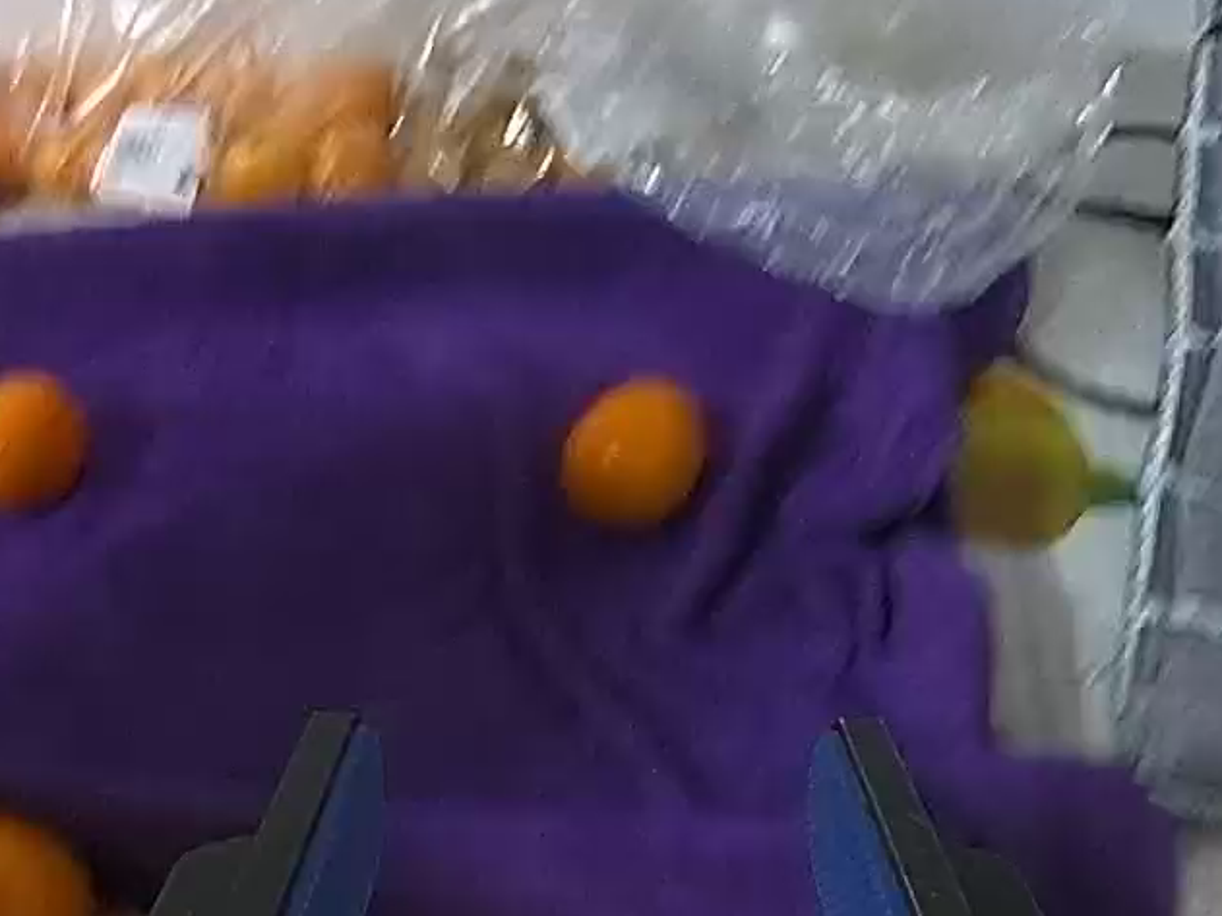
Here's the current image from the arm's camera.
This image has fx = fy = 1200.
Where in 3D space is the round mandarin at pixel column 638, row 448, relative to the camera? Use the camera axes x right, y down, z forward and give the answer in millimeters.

(11, 1, 278)

